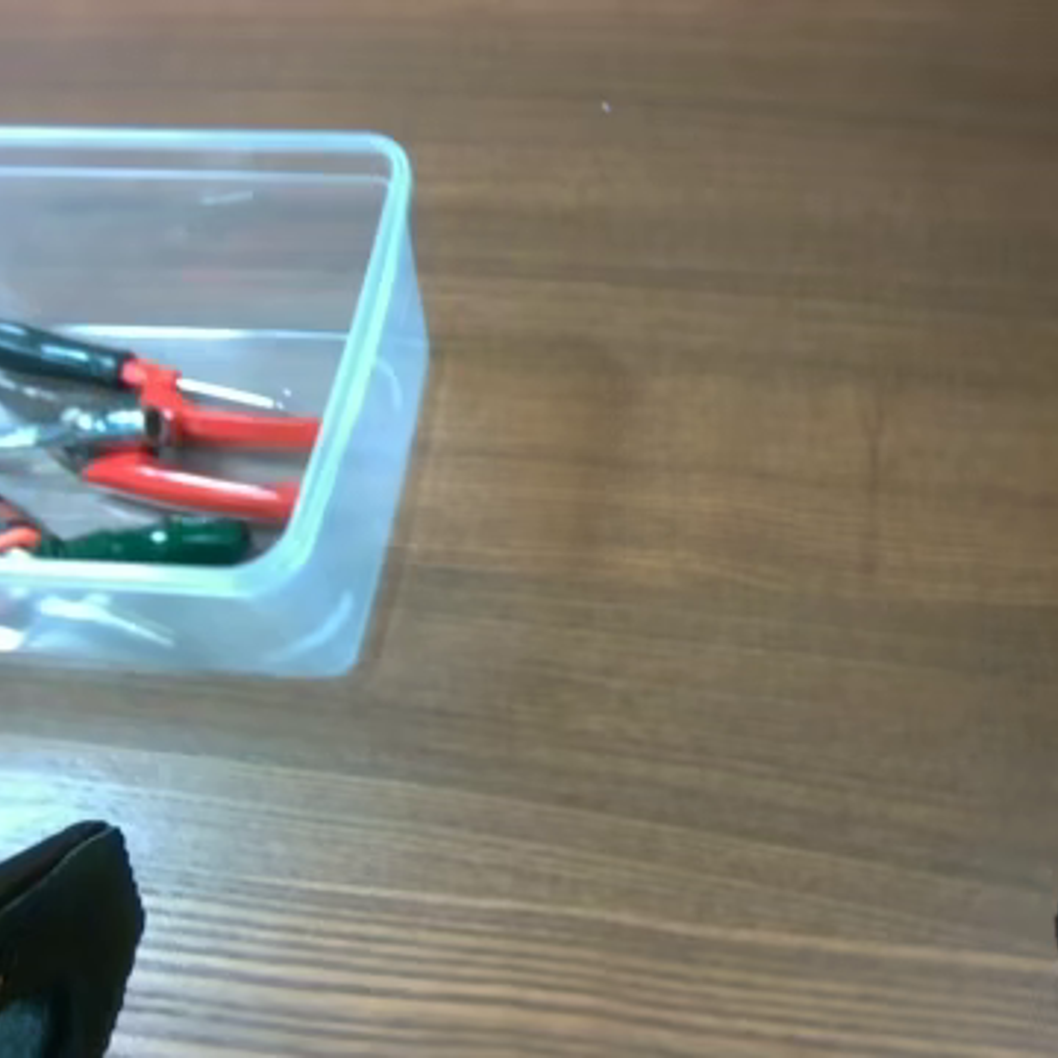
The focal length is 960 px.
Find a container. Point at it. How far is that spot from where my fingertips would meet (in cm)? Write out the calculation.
Where the fingertips would meet: pixel (594, 876), depth ≈ 9.5 cm
Container: pixel (204, 248), depth ≈ 39.2 cm
Ahead = object depth - fingertip depth = 39.2 - 9.5 = 29.7 cm
Right of the fingertips ≈ -16.2 cm
Down from the fingertips ≈ -14.9 cm
Total distance = √(ahead² + right² + down²) = √(29.7² + (-16.2)² + (-14.9)²) = 37.0 cm
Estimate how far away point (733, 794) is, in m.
0.318
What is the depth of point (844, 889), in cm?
30.1
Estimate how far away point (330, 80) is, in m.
0.528
